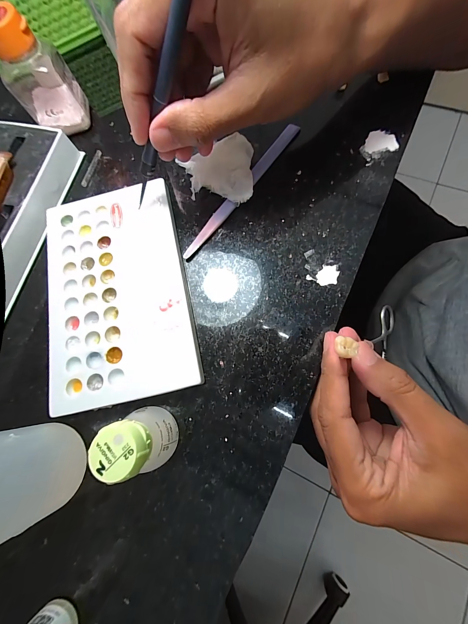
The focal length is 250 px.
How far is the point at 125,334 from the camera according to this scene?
16.3 cm

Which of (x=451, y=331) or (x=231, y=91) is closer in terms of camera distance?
(x=231, y=91)

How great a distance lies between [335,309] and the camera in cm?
16.3

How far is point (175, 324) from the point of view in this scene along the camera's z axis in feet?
0.523

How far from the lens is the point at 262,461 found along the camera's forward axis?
5.65 inches

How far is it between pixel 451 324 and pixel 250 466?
26.6cm

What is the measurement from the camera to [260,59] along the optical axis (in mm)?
120

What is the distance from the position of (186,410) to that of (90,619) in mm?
114

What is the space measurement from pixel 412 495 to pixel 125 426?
0.139m

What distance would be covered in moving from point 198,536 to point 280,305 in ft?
0.451

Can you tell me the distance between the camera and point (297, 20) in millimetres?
113

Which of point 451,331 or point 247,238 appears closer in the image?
point 247,238

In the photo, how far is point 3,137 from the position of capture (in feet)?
0.679

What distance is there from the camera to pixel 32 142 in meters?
0.202

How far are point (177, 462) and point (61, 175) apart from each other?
0.764 ft

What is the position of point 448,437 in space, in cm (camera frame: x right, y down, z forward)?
(10.2, 5.9, 12.1)

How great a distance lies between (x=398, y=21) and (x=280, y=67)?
0.263ft

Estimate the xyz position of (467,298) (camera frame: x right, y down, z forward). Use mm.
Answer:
(241, -14, 263)

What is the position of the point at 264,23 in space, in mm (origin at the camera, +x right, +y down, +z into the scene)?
(13, -125, 110)

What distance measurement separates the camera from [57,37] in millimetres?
255

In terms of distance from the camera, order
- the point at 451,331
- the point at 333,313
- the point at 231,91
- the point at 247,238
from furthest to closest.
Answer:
the point at 451,331 → the point at 247,238 → the point at 333,313 → the point at 231,91

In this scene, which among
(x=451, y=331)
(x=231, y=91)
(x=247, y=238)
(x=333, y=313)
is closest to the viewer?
(x=231, y=91)

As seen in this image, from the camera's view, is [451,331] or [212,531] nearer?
[212,531]
